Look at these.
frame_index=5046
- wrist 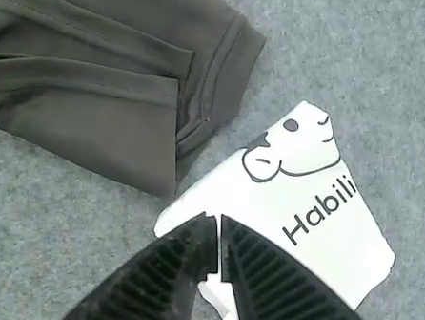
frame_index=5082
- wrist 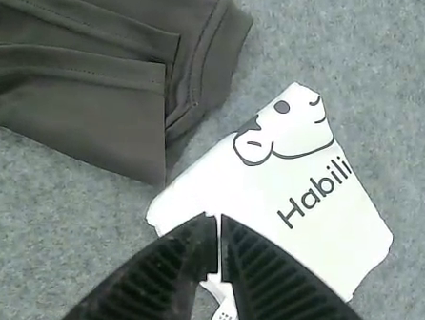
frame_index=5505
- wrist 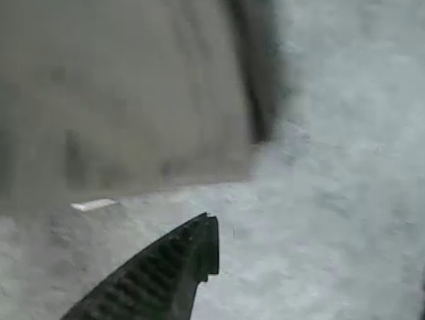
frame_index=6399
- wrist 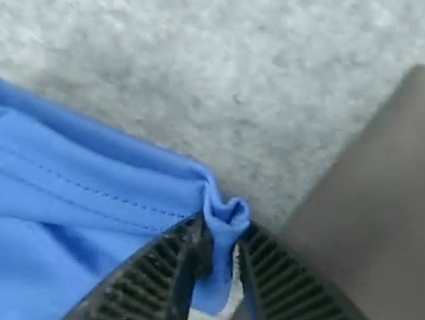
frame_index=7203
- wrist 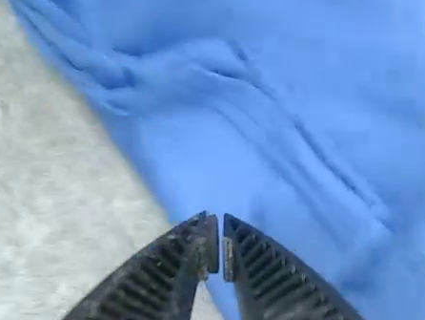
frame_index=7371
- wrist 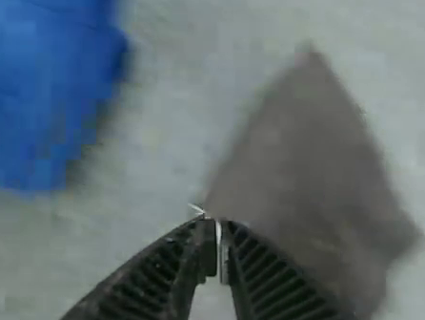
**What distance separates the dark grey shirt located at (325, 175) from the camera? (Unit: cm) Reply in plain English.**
About 35.9 cm from the camera.

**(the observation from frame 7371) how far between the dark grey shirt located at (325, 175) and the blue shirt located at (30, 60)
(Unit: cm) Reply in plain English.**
I'd say 23.3 cm.

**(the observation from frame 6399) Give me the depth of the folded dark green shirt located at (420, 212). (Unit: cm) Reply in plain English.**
12.0 cm.

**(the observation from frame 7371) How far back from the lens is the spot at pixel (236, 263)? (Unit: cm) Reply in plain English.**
11.4 cm or so.

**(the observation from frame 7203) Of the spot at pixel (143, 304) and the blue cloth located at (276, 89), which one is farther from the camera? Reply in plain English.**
The blue cloth located at (276, 89), it's more distant.

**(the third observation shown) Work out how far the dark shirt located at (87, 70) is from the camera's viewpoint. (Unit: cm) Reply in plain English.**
Depth: 17.5 cm.

